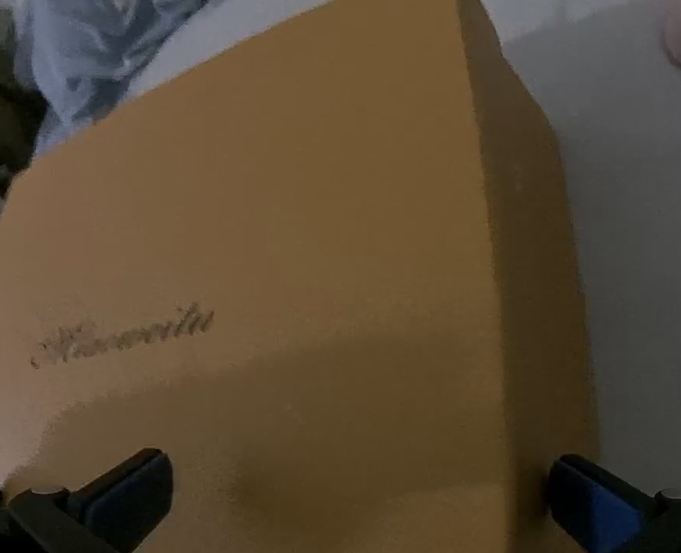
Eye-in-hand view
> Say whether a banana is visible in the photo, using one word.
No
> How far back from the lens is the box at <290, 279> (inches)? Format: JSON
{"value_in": 6.0}
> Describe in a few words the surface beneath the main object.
A plain, pale grey-white surface
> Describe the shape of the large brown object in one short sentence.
It is boxy, with broad flat faces and fairly straight edges.
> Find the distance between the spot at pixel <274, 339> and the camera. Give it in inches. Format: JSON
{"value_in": 5.9}
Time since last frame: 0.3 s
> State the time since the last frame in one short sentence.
The time since the last frame is 0.3 s.
